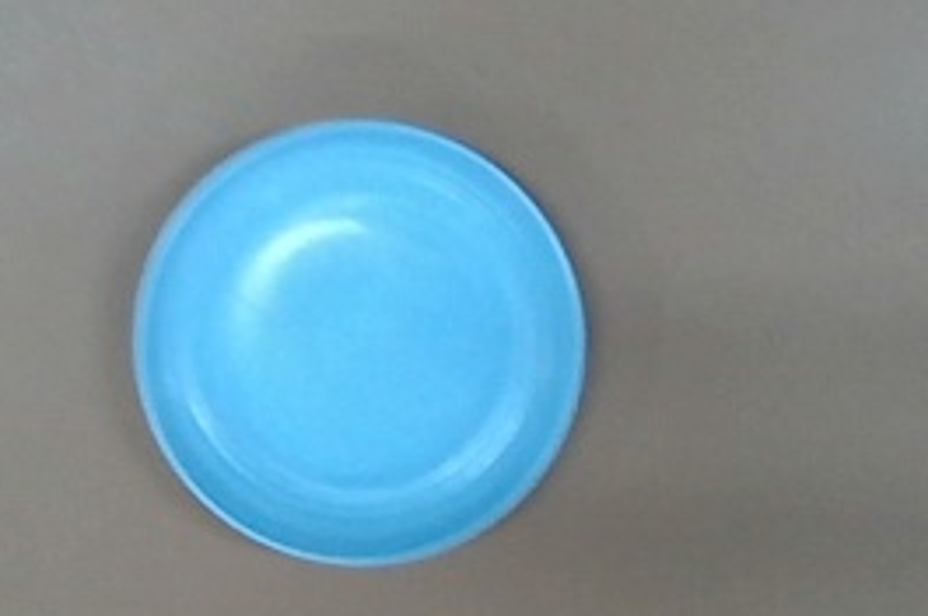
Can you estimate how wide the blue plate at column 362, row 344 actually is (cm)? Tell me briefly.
The real width of the blue plate at column 362, row 344 is roughly 20.2 cm.
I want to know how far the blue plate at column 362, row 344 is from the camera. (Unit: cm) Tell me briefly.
Looking through the camera, the blue plate at column 362, row 344 is about 62.6 cm away.
